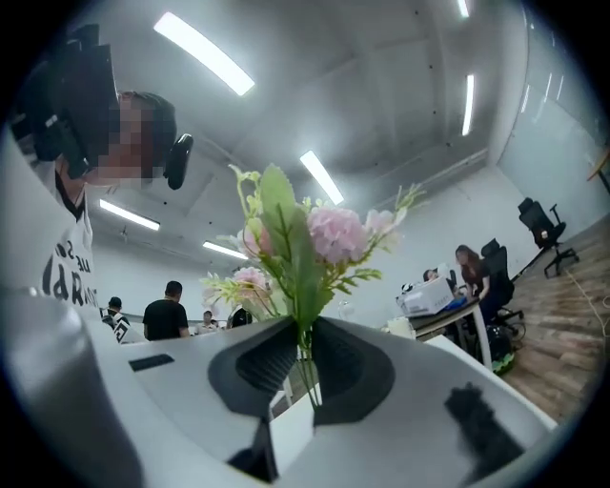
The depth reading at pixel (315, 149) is 2.4 m.
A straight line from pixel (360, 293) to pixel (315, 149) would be 3.0 m long.
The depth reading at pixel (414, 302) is 1.0 m.
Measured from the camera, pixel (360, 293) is 2.9 m away.
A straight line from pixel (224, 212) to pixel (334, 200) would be 2.3 m long.
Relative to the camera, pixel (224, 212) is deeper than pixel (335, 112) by 0.9 m.
